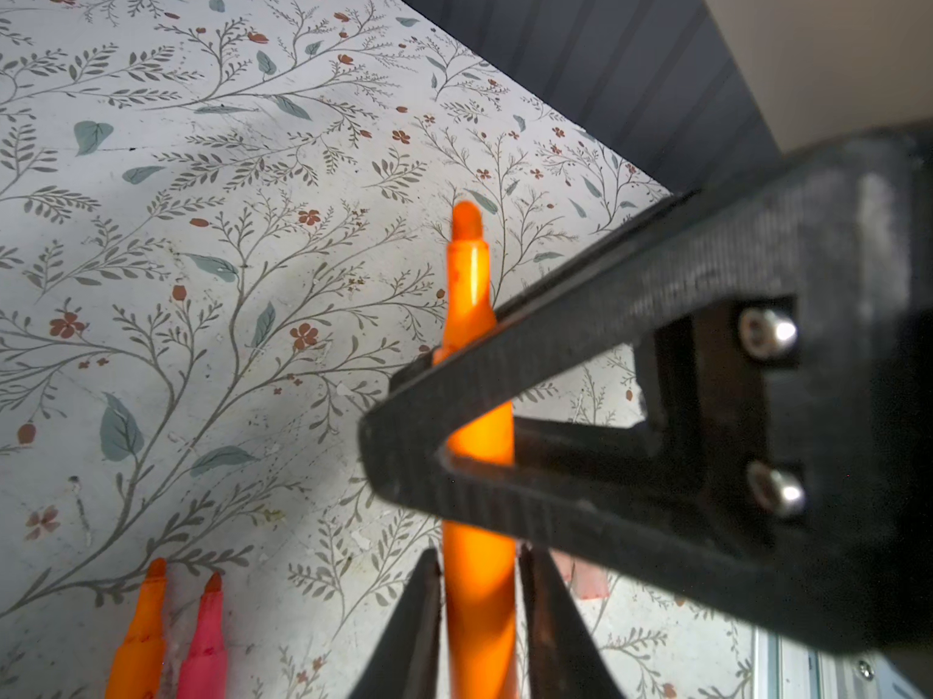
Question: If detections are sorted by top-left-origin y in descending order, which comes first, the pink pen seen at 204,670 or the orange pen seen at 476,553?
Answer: the pink pen

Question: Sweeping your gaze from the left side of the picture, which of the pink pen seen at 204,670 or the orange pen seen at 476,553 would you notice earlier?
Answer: the pink pen

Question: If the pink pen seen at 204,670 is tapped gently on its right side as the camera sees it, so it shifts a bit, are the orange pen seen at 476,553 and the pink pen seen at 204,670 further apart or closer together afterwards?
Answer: further apart

